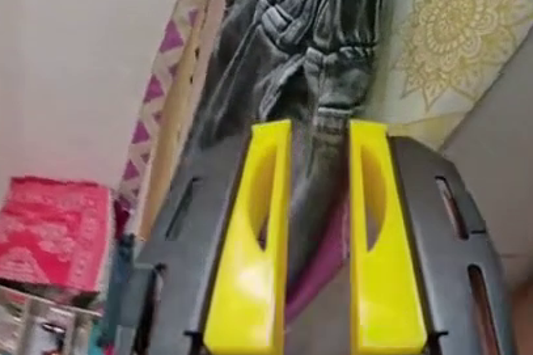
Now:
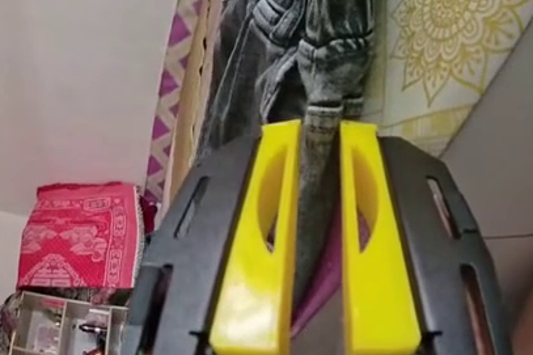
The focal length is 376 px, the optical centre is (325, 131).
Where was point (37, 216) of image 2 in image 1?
[8, 207]
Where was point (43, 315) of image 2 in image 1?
[5, 308]
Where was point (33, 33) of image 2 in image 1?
[27, 22]
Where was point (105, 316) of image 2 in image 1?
[67, 317]
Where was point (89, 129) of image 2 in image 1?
[71, 126]
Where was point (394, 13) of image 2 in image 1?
[399, 28]
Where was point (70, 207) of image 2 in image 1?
[42, 202]
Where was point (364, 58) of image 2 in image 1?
[369, 66]
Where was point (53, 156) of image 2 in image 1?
[31, 149]
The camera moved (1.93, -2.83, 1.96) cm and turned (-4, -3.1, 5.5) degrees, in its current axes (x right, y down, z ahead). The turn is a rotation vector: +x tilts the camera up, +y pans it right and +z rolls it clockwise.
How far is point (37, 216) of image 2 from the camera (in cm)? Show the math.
Match in image 1: (8, 207)
Lens distortion: too large to triangulate
Estimated depth ≈ 344.0 cm
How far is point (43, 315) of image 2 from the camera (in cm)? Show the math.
Match in image 1: (5, 308)
Lens distortion: too large to triangulate
Estimated depth ≈ 313.5 cm
